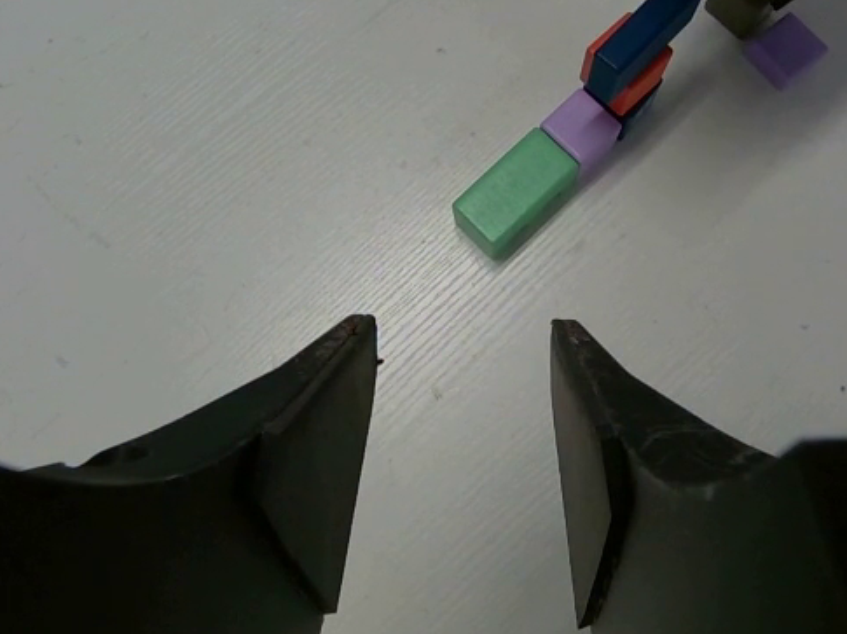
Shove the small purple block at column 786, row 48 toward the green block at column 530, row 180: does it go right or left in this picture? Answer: left
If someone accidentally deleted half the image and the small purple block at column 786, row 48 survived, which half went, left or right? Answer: left
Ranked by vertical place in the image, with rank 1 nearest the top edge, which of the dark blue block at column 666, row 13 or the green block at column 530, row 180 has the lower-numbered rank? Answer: the dark blue block
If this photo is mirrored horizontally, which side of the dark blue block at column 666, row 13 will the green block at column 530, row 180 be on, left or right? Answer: right
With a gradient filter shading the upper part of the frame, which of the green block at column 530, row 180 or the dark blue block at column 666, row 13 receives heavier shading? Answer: the dark blue block
